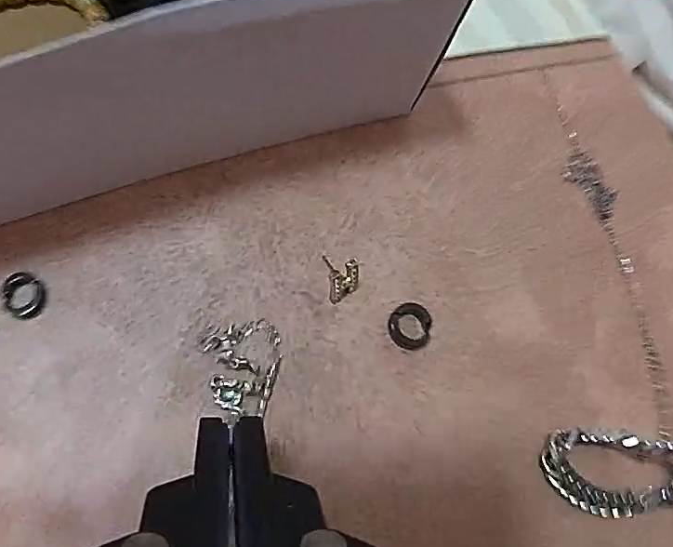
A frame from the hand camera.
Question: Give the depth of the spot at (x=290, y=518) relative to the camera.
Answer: 8.8 centimetres

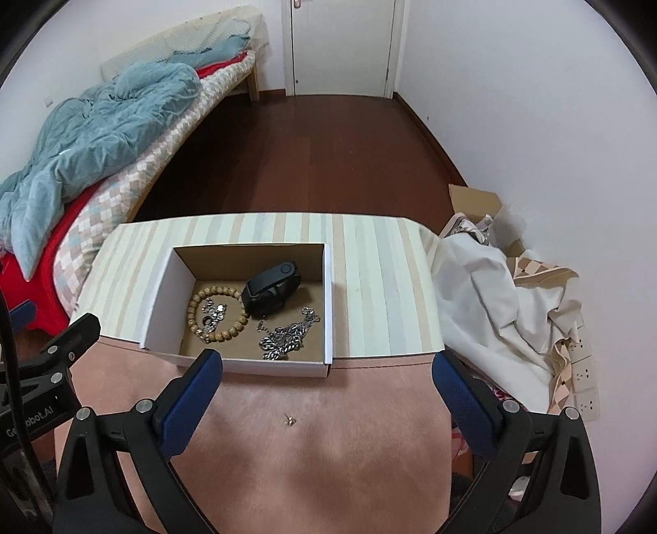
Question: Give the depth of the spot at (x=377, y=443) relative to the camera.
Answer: 21.4 centimetres

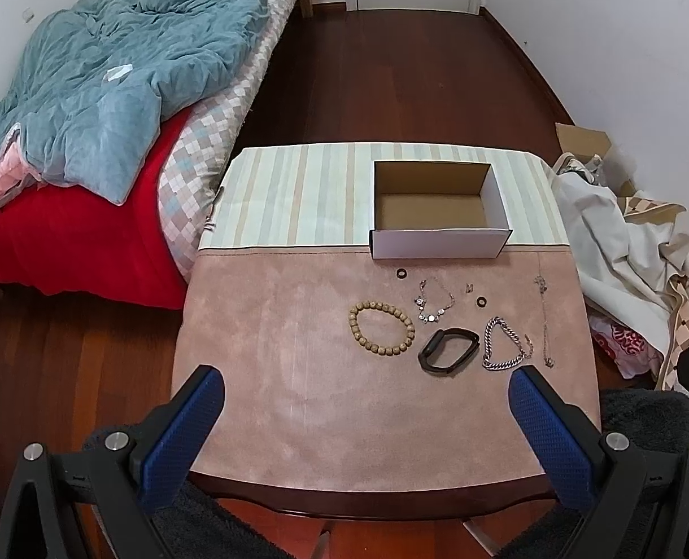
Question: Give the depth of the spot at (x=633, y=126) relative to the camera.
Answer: 73.9 centimetres

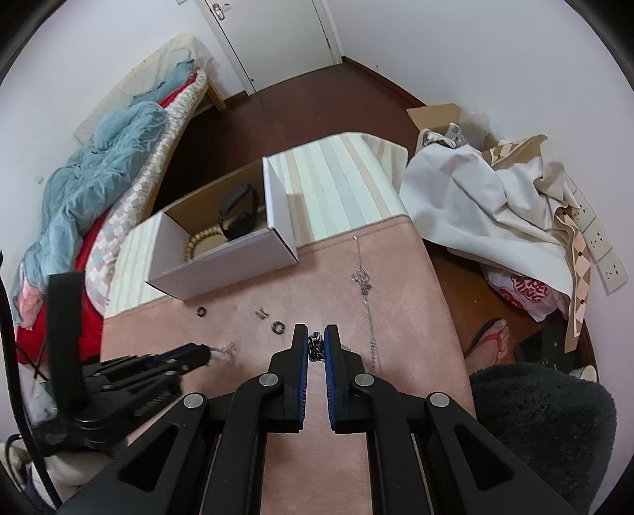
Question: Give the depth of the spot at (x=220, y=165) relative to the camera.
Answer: 127.7 centimetres

